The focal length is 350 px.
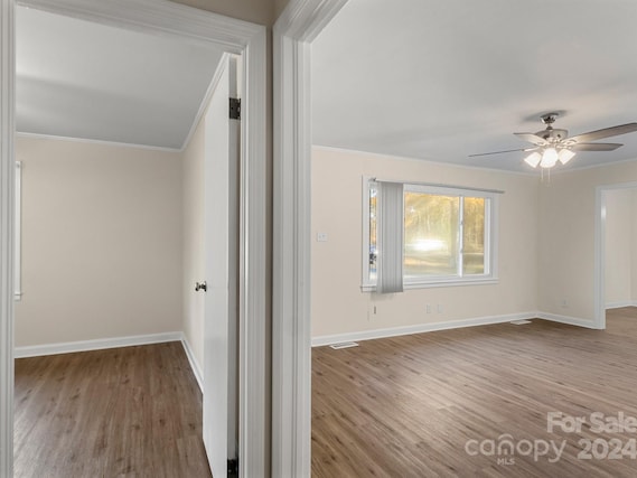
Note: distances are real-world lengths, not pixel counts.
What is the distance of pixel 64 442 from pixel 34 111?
2.68 m

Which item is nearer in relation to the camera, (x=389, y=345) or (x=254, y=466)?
(x=254, y=466)

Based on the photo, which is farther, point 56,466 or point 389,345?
point 389,345

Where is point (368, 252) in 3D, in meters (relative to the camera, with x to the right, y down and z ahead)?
(0.64, 0.17, 4.56)

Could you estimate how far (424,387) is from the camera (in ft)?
10.2

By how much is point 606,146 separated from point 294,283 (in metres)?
3.31

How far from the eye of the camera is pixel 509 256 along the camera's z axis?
5.73 metres

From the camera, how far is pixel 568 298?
5608 millimetres

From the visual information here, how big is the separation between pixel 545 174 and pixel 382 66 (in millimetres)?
4692

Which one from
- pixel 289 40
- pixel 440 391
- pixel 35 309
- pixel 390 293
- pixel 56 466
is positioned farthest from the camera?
pixel 390 293

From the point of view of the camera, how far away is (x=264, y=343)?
4.48 feet

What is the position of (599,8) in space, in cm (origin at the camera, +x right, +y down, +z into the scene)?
(135, -111, 176)

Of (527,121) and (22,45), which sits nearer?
(22,45)

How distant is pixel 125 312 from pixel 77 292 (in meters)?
0.55

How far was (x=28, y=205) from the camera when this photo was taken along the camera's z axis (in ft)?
11.8

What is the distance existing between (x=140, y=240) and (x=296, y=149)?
136 inches

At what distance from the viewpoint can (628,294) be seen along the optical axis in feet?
23.4

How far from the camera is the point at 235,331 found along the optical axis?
4.89 feet

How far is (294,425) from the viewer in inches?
52.0

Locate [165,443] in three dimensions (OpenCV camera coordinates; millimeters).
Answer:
(-942, 1255, 2121)

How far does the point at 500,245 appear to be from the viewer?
5.64m

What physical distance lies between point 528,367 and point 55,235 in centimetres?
517

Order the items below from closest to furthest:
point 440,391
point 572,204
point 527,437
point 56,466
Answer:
point 56,466 → point 527,437 → point 440,391 → point 572,204
